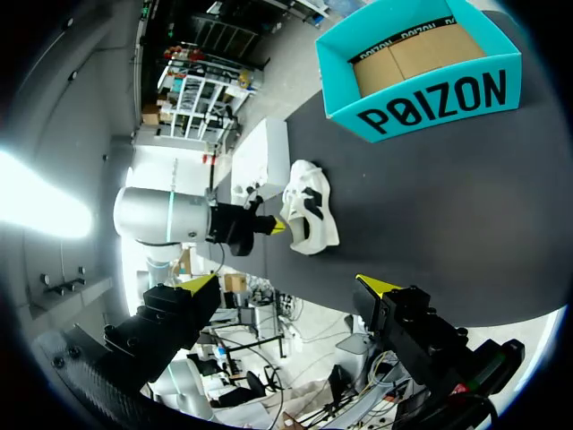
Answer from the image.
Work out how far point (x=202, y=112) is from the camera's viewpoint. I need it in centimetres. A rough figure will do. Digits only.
378
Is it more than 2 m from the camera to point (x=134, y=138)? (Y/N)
Y
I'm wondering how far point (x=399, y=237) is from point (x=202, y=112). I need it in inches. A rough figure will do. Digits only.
188
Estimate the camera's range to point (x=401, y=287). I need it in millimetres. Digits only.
328
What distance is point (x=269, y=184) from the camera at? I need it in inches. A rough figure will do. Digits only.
25
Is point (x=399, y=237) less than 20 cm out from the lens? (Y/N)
N
